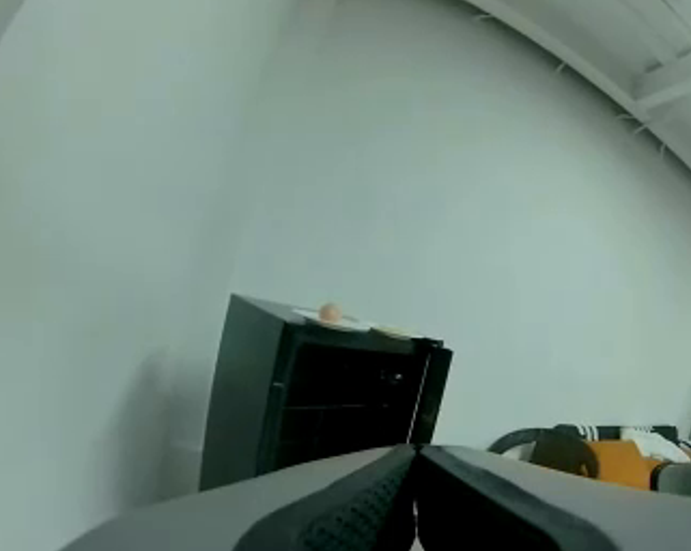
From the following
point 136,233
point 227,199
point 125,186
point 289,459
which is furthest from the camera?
point 227,199

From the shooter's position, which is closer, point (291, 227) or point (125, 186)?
point (125, 186)

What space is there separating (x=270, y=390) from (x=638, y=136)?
8.896ft

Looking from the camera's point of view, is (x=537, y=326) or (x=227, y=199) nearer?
(x=227, y=199)

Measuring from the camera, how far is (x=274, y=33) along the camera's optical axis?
3.944 feet

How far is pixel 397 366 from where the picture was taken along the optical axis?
75.6 cm

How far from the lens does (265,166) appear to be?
1259mm

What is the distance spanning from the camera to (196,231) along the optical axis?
1173mm

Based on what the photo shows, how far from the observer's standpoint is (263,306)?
26.82 inches

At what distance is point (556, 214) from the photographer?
148.5cm

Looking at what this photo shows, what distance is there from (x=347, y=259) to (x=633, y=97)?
207.9cm

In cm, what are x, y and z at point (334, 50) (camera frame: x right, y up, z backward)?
(-8.2, 101.0, -132.2)

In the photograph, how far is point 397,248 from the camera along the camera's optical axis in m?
1.342

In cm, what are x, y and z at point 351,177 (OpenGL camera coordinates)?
(2.0, 40.3, -131.9)

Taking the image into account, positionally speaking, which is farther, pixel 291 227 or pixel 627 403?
pixel 627 403

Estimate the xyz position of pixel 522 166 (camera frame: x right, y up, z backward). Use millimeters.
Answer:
(881, 572, -1455)

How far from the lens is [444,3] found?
55.98 inches

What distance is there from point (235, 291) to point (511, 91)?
1.670m

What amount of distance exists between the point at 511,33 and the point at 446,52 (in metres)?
0.531

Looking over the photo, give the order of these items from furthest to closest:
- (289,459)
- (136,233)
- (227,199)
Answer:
(227,199) > (289,459) > (136,233)

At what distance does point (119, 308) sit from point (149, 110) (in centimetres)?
44.6

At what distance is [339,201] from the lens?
1309mm

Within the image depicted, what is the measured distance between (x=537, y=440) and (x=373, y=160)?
1.621 metres
